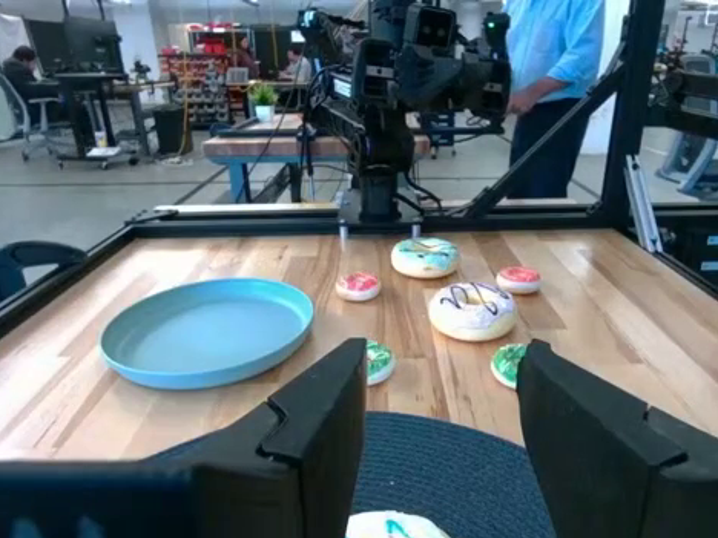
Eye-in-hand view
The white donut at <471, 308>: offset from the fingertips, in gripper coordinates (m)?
0.051 m right; 0.128 m down; 0.330 m forward.

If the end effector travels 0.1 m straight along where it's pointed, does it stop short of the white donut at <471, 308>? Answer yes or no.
Yes.

